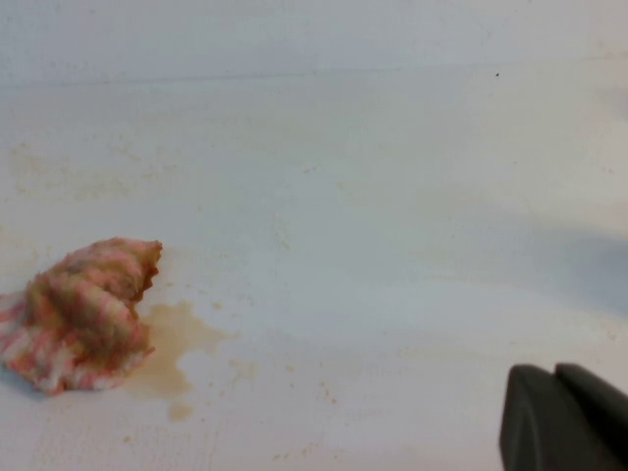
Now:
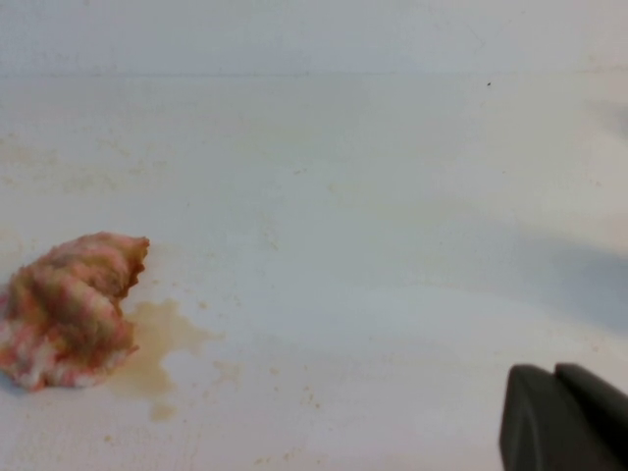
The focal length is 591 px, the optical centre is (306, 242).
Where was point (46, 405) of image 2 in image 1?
[66, 409]
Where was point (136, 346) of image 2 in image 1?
[152, 348]
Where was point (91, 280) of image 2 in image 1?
[106, 284]
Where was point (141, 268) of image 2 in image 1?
[155, 271]
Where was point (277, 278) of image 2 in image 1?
[289, 276]
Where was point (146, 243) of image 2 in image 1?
[159, 247]
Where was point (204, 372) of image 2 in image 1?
[220, 371]
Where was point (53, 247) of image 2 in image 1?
[68, 254]
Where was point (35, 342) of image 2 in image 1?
[53, 348]
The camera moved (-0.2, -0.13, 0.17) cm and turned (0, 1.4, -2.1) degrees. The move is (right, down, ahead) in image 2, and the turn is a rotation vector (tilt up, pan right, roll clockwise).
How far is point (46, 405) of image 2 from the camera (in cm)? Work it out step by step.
Match in image 1: (66, 409)
Lens distortion: small
With the camera's turn undone = (66, 409) rotated by (0, -1.4, 2.1) degrees = (43, 401)
Parallax in y = 401 - 405 = -4 px, too small to triangulate
Estimated depth ≈ 27.4 cm
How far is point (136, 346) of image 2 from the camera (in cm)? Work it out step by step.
Match in image 1: (152, 348)
Lens distortion: small
With the camera's turn undone = (152, 348) rotated by (0, -1.4, 2.1) degrees = (133, 343)
Parallax in x = 133 - 136 = -3 px, too small to triangulate
Estimated depth ≈ 29.8 cm
